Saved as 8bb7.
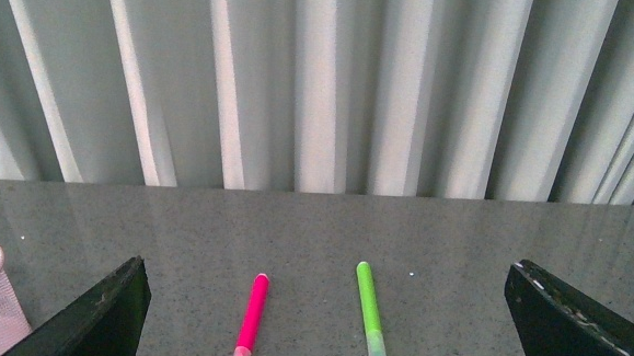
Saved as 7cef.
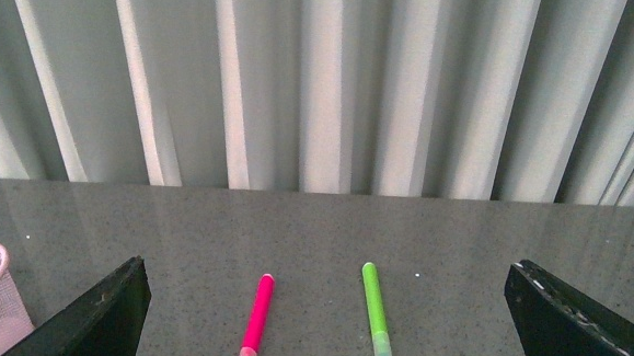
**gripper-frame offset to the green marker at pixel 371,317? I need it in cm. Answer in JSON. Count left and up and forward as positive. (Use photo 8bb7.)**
{"left_cm": -7.6, "up_cm": -26.1, "forward_cm": 22.0}

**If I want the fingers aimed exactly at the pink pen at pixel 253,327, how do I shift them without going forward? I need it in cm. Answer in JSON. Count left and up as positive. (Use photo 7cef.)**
{"left_cm": 3.8, "up_cm": -26.0}

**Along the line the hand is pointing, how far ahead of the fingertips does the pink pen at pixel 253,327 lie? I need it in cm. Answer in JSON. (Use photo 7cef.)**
{"result_cm": 20.7}

